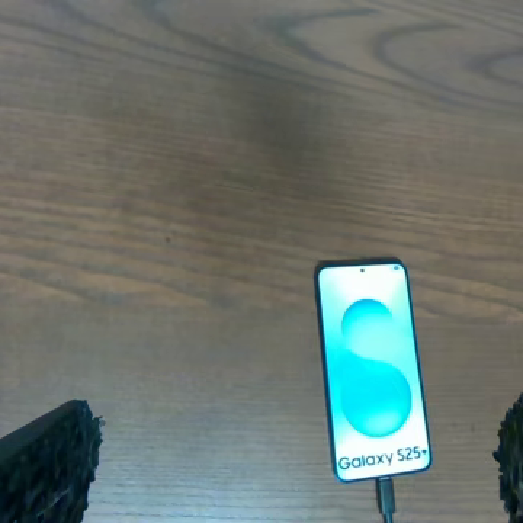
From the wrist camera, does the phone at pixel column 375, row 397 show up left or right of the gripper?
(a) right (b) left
a
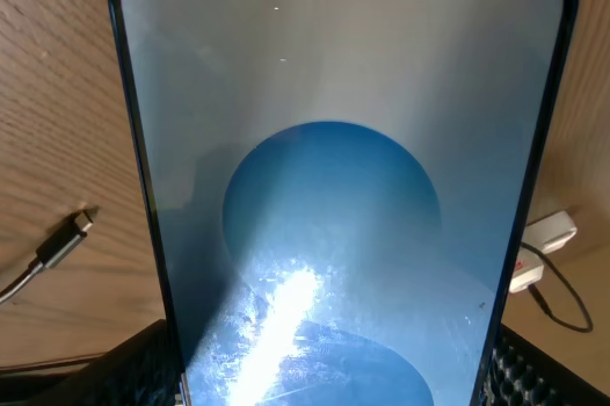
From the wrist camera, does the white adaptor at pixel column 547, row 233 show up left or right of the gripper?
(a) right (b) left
a
